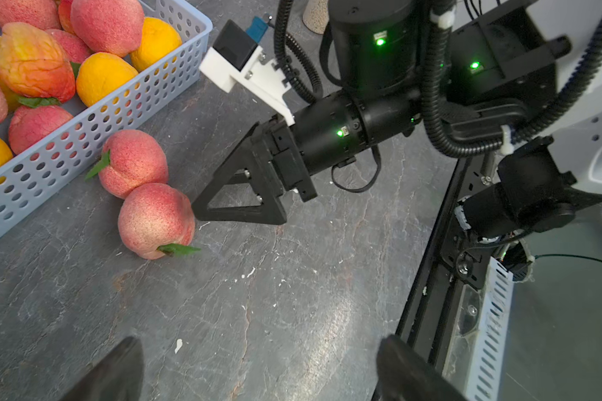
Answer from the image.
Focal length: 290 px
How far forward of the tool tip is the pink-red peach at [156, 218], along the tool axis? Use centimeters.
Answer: I'd say 14.9 cm.
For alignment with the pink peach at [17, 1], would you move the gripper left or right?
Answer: Pretty sure it's left.
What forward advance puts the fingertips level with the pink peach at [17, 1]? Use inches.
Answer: Roughly 12.5 in.
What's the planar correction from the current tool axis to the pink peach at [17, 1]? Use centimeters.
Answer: To center the pink peach at [17, 1] on the tool axis, the gripper moves 27.5 cm to the left and 11.8 cm up.
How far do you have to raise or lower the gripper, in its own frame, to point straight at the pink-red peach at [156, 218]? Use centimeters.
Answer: For the arm to point straight at the pink-red peach at [156, 218], its up/down shift in the tool frame is 4.9 cm down.
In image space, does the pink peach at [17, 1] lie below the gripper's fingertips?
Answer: No.
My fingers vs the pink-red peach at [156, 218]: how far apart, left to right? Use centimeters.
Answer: For the pink-red peach at [156, 218]: 9.0 cm to the left.
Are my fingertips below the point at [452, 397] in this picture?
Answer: No.
